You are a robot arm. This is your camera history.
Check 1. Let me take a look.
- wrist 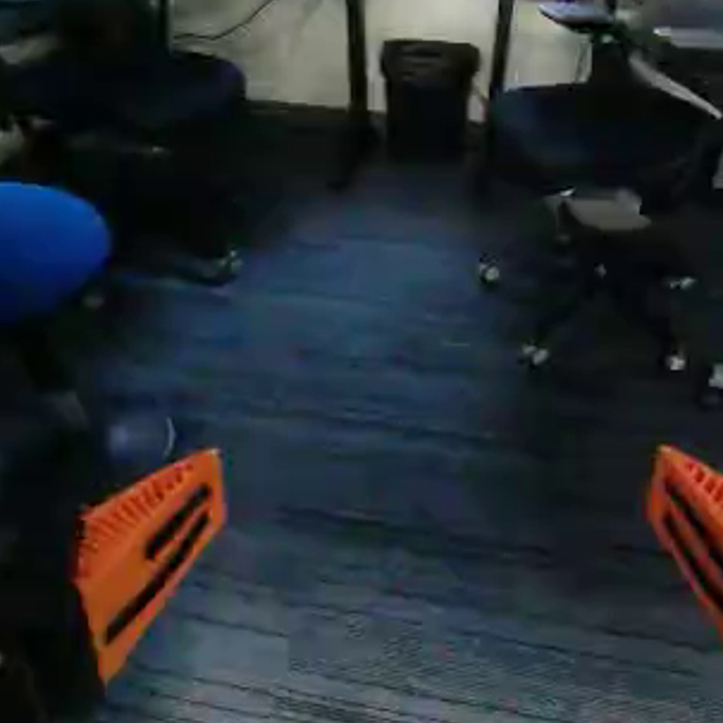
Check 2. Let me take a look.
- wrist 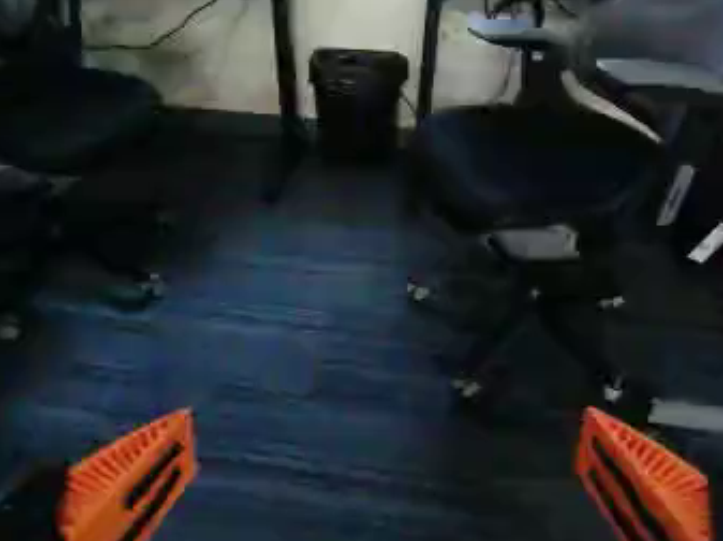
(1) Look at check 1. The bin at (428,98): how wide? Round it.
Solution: 1 ft
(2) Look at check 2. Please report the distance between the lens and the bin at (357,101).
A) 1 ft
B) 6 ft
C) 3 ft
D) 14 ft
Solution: B
